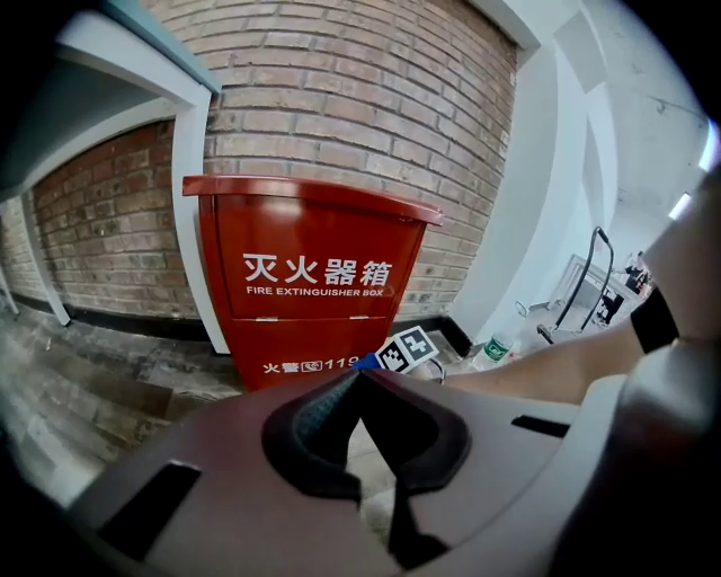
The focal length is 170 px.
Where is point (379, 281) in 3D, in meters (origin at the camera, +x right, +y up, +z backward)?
(0.033, 0.010, -0.293)

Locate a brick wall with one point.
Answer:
(338, 89)

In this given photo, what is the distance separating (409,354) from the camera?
267 mm

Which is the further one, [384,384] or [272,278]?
[272,278]

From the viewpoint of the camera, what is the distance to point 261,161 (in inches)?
12.40

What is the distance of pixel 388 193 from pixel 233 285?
0.436 meters

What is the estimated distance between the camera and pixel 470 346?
664mm

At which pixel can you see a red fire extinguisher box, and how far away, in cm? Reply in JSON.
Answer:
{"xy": [303, 282], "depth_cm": 25.5}

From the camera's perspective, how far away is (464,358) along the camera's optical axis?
700 mm

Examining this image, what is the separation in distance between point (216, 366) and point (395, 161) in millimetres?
832

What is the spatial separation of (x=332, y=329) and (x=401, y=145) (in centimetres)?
49.9

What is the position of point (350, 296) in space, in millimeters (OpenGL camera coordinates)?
(-16, -18, -295)

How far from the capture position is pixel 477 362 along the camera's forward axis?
665 millimetres

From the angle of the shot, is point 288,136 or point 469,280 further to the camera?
point 469,280

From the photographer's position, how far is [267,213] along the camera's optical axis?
19.1 cm

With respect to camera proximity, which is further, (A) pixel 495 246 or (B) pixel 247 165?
(A) pixel 495 246

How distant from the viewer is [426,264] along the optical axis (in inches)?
24.27

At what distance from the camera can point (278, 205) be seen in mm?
190

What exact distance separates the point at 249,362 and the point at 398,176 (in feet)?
1.956
